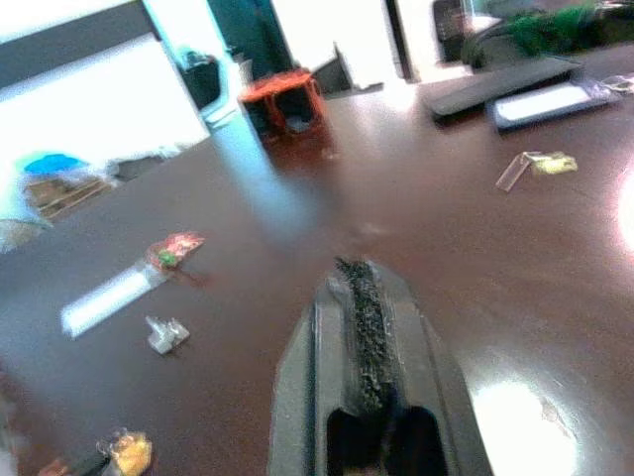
Checking: how far is the spot at pixel x=533, y=435 from my camera right now? Report lengths in millimetres. -> 156
What depth does the camera see the spot at pixel x=283, y=142 at? Report lengths in millimetres. -> 670
Estimate the camera's range to the spot at pixel x=416, y=400. Report lengths in millimetres. -> 66
Give me the direct distance from the spot at pixel x=283, y=142 to the spot at pixel x=573, y=451. Report lengths in millimetres. -> 594
If you stretched a string from the spot at pixel x=586, y=77 straight to the spot at pixel x=329, y=303, how long would it be? Report lengths in millimetres. -> 479
How far would I have to move to get from the spot at pixel x=533, y=435 to the spot at pixel x=616, y=444 in a straight line? Report lengths in millimetres. -> 26
how far away is the spot at pixel x=616, y=444 from the camera in this shot
Report lengths in millimetres. -> 144
